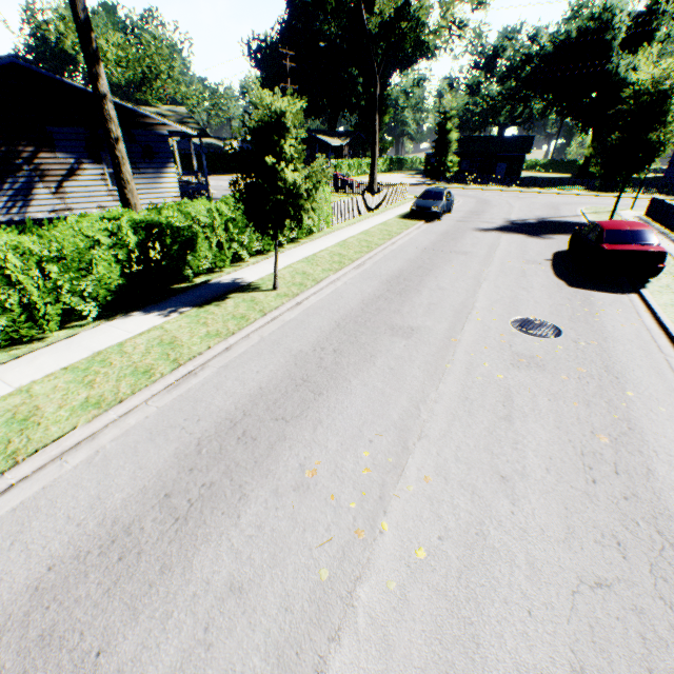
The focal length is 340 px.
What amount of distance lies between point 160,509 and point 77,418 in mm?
2390

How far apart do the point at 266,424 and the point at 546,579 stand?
153 inches

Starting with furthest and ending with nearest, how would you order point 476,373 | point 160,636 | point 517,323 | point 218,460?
point 517,323, point 476,373, point 218,460, point 160,636

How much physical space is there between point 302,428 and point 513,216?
23121 millimetres

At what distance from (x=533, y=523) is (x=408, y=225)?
56.1 ft

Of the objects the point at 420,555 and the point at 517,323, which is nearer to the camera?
the point at 420,555

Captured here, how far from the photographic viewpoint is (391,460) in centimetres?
471

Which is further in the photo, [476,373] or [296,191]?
[296,191]

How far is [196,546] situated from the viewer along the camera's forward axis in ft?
12.1

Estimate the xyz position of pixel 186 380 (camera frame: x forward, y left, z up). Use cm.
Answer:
(632, 281, -82)

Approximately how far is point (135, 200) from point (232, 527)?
14695 mm

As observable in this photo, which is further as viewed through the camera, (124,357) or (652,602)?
(124,357)

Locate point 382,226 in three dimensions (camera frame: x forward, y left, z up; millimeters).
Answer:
(18438, -2506, 6021)

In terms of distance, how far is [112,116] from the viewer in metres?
12.7

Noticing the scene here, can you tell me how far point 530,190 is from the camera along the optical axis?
36719mm

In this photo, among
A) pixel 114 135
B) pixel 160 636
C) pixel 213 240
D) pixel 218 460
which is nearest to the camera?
pixel 160 636

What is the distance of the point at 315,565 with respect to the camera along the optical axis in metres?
3.53

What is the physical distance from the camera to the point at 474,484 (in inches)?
173

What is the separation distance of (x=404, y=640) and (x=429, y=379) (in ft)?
13.3

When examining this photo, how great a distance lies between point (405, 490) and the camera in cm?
431

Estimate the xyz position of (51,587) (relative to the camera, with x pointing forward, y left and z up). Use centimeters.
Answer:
(333, 283, -247)

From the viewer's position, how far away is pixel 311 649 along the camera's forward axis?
2934 mm

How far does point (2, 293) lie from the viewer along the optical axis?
679cm
